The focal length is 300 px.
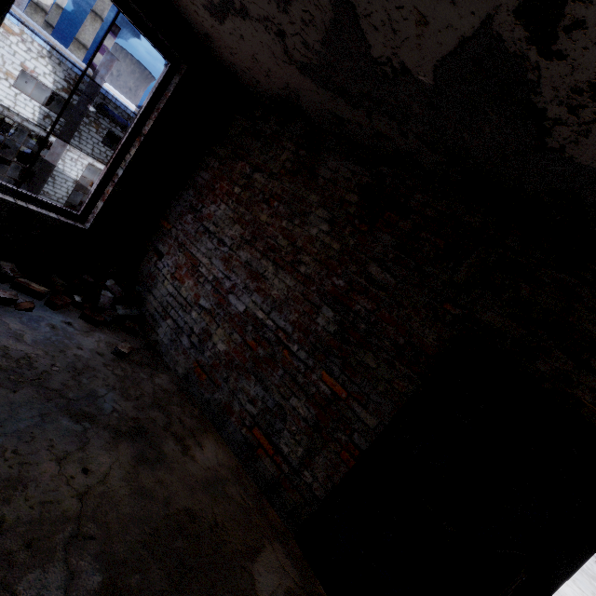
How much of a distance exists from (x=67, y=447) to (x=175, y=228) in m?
2.74

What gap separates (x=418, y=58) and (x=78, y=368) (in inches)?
134

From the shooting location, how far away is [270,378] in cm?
292

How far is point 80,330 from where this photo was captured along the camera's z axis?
10.1ft

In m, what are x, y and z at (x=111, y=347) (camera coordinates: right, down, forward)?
(-1.97, 0.53, 3.14)

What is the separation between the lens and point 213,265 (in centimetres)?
353

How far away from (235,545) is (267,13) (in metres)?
3.84

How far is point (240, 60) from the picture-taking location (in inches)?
122

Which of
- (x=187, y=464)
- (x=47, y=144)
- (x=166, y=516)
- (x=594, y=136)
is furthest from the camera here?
(x=47, y=144)

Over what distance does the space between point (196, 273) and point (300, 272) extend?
4.59ft

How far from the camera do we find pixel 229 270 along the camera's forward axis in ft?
11.2

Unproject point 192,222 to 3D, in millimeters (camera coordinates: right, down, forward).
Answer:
(-1359, -976, 3832)

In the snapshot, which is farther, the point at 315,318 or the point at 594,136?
the point at 315,318

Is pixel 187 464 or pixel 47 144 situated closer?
pixel 187 464

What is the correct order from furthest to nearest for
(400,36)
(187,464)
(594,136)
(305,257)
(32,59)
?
(32,59), (305,257), (187,464), (400,36), (594,136)

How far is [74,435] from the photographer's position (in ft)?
6.89

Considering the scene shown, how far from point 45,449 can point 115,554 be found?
2.60ft

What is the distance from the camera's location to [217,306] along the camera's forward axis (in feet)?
11.1

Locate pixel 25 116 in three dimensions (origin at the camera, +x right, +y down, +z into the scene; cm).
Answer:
(-1494, -993, 1634)

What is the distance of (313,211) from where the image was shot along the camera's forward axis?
3.07 m

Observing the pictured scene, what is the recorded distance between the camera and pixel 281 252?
3143 millimetres

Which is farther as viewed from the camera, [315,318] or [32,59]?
[32,59]

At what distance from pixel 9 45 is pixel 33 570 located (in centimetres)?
2292
